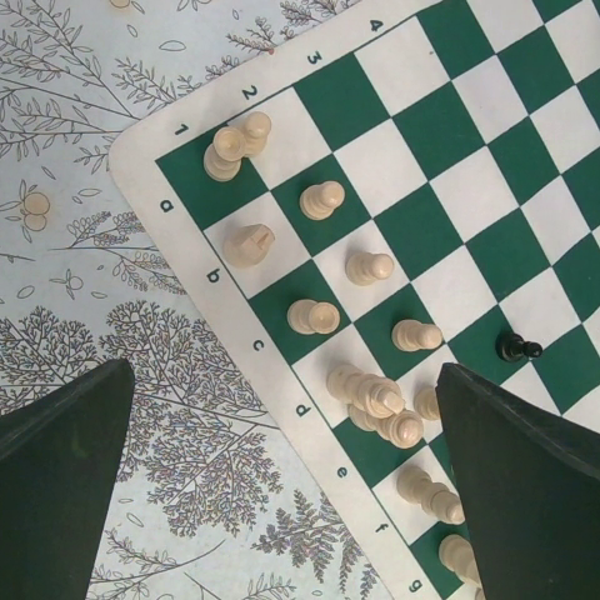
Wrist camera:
Only counting the approach direction, the green-and-white checked chessboard at (533,156) is forward of the fingertip plane by seven inches.
Measured against the claw, the small black chess pawn at (515,349) lies right.
To line the gripper up with the green-and-white checked chessboard at (533,156), it needs to move five inches to the right.
